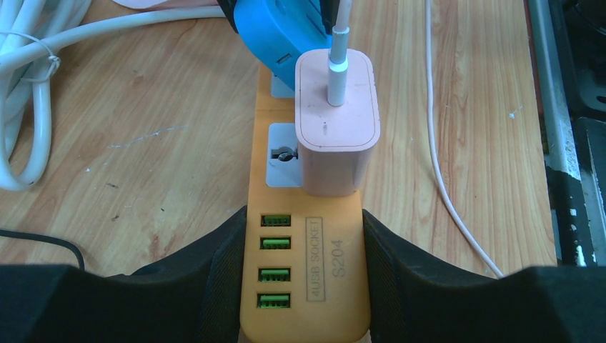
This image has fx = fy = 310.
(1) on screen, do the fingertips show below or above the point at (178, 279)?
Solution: above
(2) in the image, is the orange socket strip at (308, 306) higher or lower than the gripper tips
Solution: lower
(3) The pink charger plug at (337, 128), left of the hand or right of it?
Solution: right
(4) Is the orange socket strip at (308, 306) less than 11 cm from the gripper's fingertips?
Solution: yep
